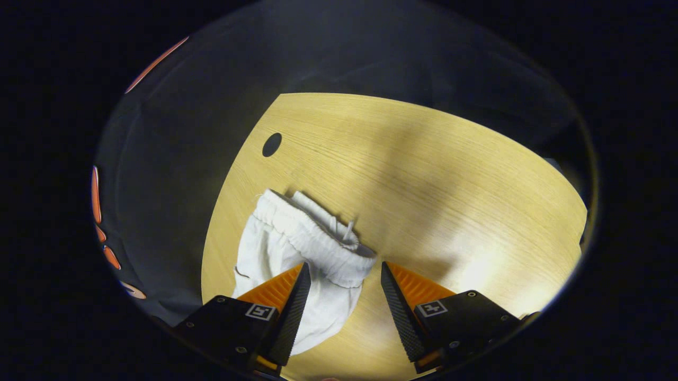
Q1. What's the range from the camera to the spot at (411, 143)? Roughly is fine.
A1. 16 centimeters

Q2. I want the one farther from the camera, the spot at (379, 159) or the spot at (254, 108).
A2. the spot at (254, 108)

Q3. Tell me the distance from the viewpoint to the spot at (370, 194). Roughly is fine.
A3. 17 centimeters

Q4. Which one is closer to the lens, the spot at (223, 150) or the spot at (284, 244), in this image?
A4. the spot at (284, 244)

Q5. Find the depth of the spot at (362, 248). Roughly is fine.
A5. 15 centimeters

